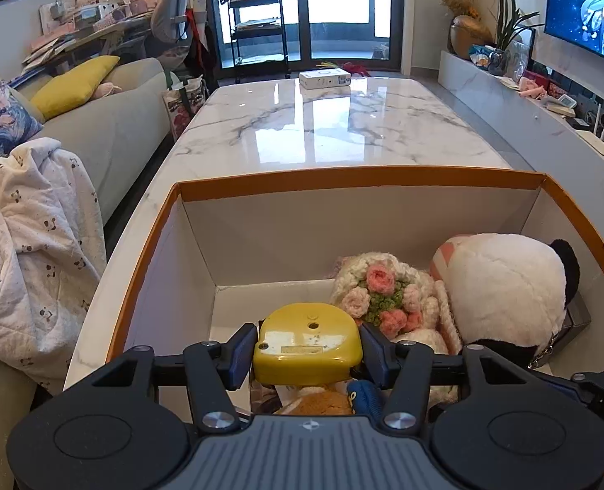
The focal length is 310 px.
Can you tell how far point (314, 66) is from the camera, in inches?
94.6 inches
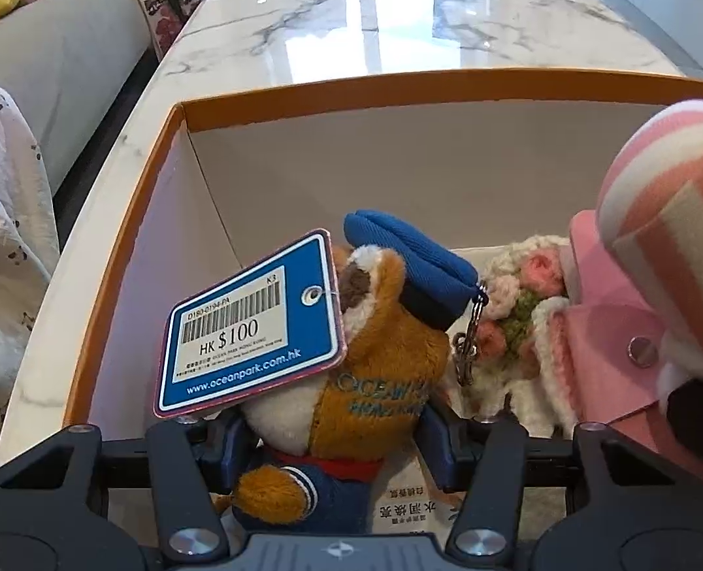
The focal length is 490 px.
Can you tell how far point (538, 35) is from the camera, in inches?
18.0 inches
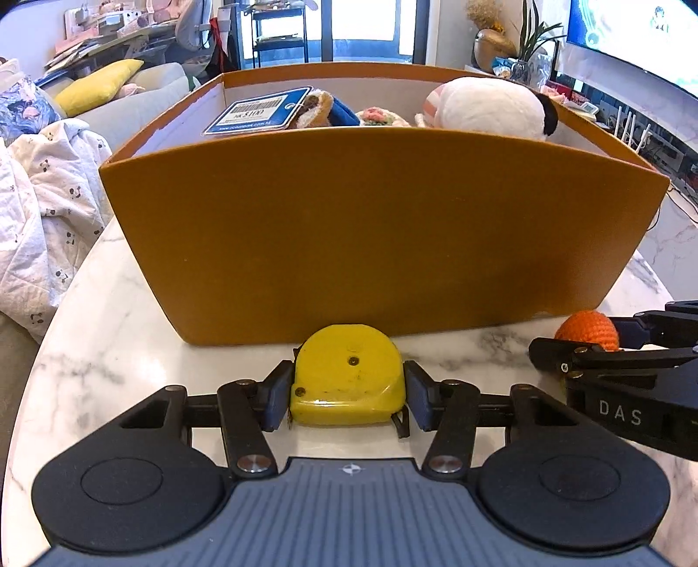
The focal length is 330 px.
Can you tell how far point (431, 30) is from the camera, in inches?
78.9 inches
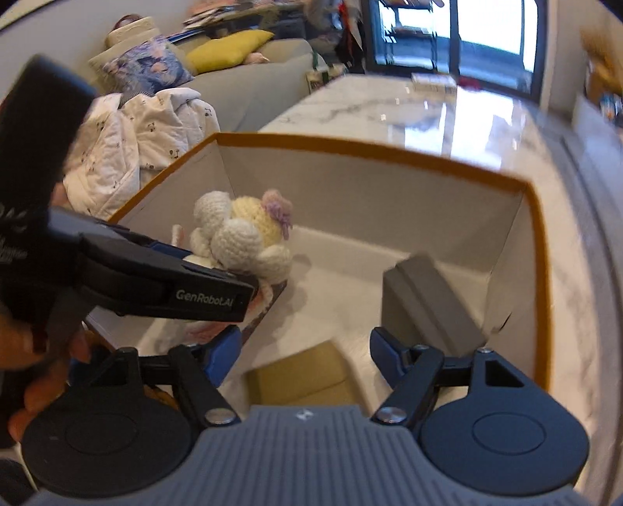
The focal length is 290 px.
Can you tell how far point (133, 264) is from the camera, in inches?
3.4 inches
